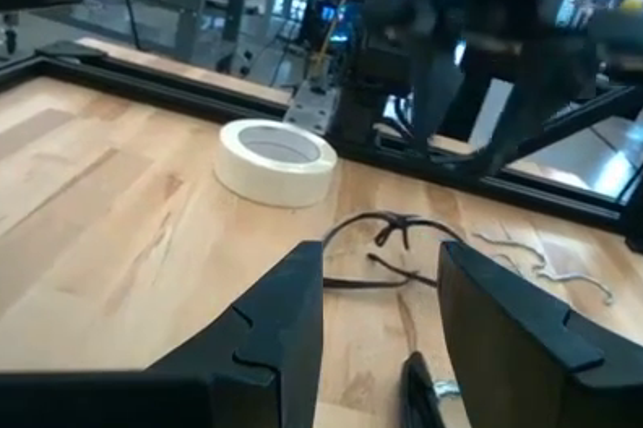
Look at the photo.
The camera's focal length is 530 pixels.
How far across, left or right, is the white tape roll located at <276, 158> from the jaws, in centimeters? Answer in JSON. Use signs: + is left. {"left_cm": 7.4}
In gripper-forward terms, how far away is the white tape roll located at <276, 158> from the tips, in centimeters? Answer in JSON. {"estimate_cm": 39.3}
